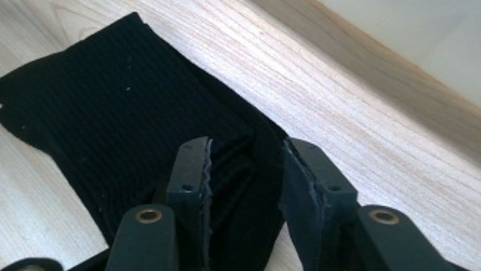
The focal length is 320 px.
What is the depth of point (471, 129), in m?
0.148
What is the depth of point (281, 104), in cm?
16.5
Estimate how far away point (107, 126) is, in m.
0.155
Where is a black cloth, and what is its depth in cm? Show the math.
Location: (107, 102)
Edges: (95, 218), (209, 74)
Apparent span = √((209 - 95)² + (218 - 74)²) = 184 px
Real span ≈ 8.7 cm
Depth = focal length × real span / apparent span = 320 × 8.7 / 184 = 15.1 cm
